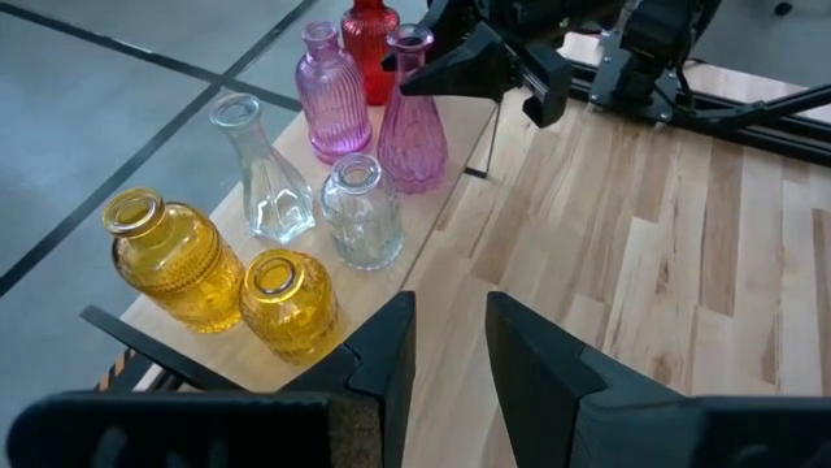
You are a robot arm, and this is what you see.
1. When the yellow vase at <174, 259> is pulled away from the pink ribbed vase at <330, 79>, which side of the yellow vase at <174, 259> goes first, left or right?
left
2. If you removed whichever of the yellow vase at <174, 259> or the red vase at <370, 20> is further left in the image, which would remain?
the red vase
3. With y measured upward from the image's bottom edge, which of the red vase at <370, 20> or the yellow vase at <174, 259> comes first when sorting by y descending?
the red vase
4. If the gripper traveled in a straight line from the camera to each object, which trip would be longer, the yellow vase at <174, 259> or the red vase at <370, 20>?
the red vase
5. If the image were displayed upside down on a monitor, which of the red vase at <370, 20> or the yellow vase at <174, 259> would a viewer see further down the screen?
the red vase
